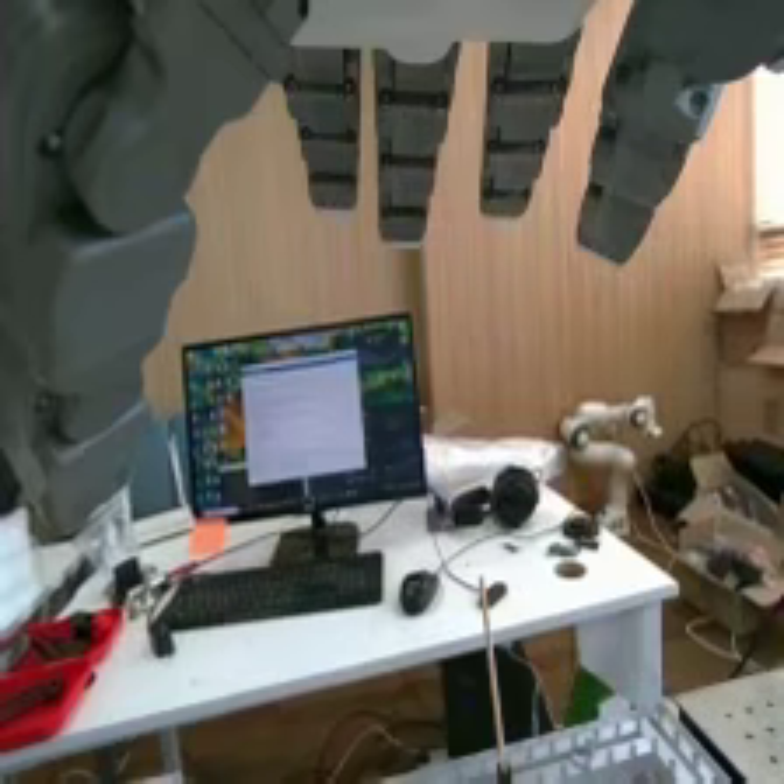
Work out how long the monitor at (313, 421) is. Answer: 0.526 m
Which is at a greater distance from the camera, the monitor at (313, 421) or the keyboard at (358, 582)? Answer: The monitor
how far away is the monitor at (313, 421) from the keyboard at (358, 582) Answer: 0.306 m
